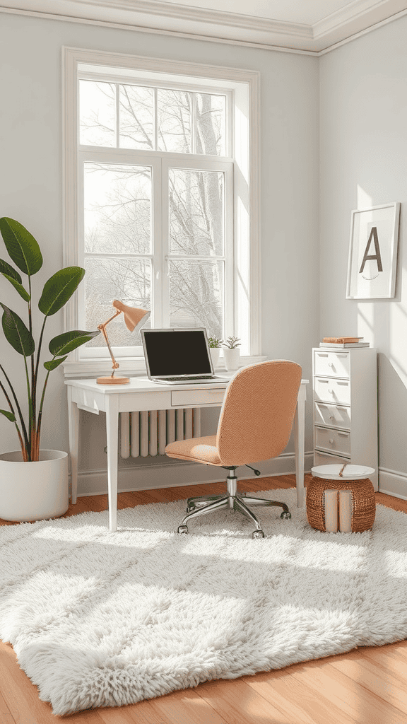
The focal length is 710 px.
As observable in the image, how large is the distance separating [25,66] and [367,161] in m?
2.11

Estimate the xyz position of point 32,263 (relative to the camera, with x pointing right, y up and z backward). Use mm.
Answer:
(-902, 519, -3750)

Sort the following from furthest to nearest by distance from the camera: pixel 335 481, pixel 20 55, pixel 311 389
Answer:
pixel 311 389 → pixel 20 55 → pixel 335 481

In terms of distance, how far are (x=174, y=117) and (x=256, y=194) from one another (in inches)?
28.3

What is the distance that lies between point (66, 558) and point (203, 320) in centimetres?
210

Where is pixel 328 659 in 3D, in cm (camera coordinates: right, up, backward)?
(38, -90, -217)

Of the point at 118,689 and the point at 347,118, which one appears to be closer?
the point at 118,689

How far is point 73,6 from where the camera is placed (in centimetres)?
399

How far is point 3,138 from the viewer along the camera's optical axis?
4004 millimetres

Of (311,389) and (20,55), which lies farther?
(311,389)

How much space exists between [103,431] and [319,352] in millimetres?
1418

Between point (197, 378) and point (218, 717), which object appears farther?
point (197, 378)

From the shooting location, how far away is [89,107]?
14.4ft

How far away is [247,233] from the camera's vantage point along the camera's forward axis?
468 centimetres

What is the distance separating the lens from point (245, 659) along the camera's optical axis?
2.09m

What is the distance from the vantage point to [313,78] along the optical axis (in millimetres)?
4871

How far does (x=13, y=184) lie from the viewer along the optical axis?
13.3 feet

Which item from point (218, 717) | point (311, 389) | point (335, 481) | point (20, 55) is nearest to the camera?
point (218, 717)

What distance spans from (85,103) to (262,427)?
7.75 feet

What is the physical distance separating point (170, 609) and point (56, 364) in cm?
170

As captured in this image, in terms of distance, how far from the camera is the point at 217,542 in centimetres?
327

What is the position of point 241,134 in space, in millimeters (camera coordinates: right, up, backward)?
(250, 1501, -4707)

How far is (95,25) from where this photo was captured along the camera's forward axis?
13.8ft
